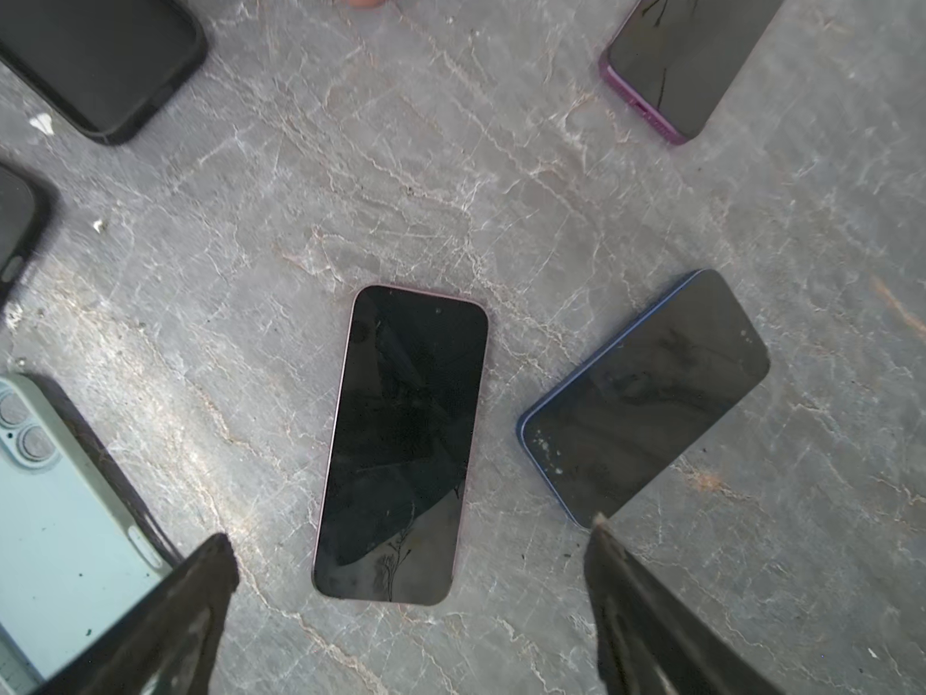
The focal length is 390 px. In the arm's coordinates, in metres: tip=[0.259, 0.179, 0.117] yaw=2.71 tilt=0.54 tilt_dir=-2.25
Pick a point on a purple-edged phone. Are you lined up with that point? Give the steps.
Purple-edged phone: pixel (675, 56)
Where the gripper would land: (371, 453)
Error right in the image ≈ 0.171 m
Error up in the image ≈ 0.203 m
Image right, in the arm's axes = (cos(yaw), sin(yaw)) = (cos(2.71), sin(2.71)) = (-0.908, 0.418)
Image up, in the arm's axes = (-sin(yaw), cos(yaw)) = (-0.418, -0.908)
Move = error right × image right + error up × image up = 0.171 × (-0.908, 0.418) + 0.203 × (-0.418, -0.908) = (-0.240, -0.113) m
New position = tip + move = (0.259, 0.179) + (-0.240, -0.113) = (0.019, 0.066) m
Length of the move = √((-0.240)² + (-0.113)²) = 0.265 m
Lined up (within 0.02 m)? 0.265 ≥ 0.02, so no
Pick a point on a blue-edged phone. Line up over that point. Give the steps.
Blue-edged phone: pixel (609, 428)
Where the gripper would land: (371, 453)
Error right in the image ≈ 0.129 m
Error up in the image ≈ 0.008 m
Image right, in the arm's axes = (cos(yaw), sin(yaw)) = (cos(2.71), sin(2.71)) = (-0.908, 0.418)
Image up, in the arm's axes = (-sin(yaw), cos(yaw)) = (-0.418, -0.908)
Move = error right × image right + error up × image up = 0.129 × (-0.908, 0.418) + 0.008 × (-0.418, -0.908) = (-0.120, 0.047) m
New position = tip + move = (0.259, 0.179) + (-0.120, 0.047) = (0.139, 0.226) m
Length of the move = √((-0.120)² + 0.047²) = 0.129 m
Lined up before the move (within 0.02 m)? 0.129 ≥ 0.02, so no
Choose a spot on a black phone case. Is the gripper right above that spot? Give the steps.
Black phone case: pixel (108, 136)
Where the gripper would land: (371, 453)
Error right in the image ≈ -0.121 m
Error up in the image ≈ 0.138 m
Image right, in the arm's axes = (cos(yaw), sin(yaw)) = (cos(2.71), sin(2.71)) = (-0.908, 0.418)
Image up, in the arm's axes = (-sin(yaw), cos(yaw)) = (-0.418, -0.908)
Move = error right × image right + error up × image up = -0.121 × (-0.908, 0.418) + 0.138 × (-0.418, -0.908) = (0.052, -0.176) m
New position = tip + move = (0.259, 0.179) + (0.052, -0.176) = (0.311, 0.003) m
Length of the move = √(0.052² + (-0.176)²) = 0.184 m
Lined up (within 0.02 m)? 0.184 ≥ 0.02, so no
